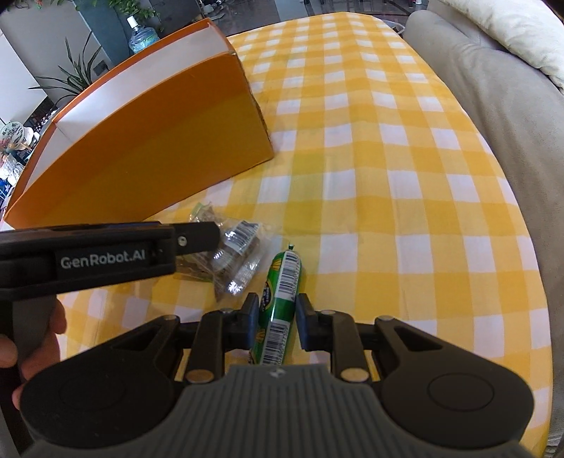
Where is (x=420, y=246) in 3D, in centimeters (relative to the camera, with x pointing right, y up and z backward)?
(9.8, -0.5, -16.4)

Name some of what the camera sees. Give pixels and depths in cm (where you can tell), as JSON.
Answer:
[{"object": "barcode", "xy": [287, 284], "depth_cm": 13.8}, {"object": "water bottle", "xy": [140, 33]}]

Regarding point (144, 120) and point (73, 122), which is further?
point (73, 122)

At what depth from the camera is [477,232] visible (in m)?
0.16

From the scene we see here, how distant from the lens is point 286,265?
14.3cm

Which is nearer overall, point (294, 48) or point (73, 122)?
point (73, 122)

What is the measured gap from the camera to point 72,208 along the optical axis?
0.19 meters

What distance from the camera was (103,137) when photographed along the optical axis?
0.15 meters

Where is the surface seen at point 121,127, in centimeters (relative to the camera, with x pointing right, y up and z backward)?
(-11.4, 8.0, -15.5)

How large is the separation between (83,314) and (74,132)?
0.943 feet

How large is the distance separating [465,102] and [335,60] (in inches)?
11.16

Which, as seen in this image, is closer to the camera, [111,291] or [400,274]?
[400,274]

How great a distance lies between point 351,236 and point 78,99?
0.41 m

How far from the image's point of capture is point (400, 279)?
157 millimetres

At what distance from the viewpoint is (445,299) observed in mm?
143

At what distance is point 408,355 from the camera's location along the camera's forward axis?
62 millimetres

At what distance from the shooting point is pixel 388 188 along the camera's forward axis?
0.628 ft

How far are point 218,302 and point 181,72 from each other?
16.3cm
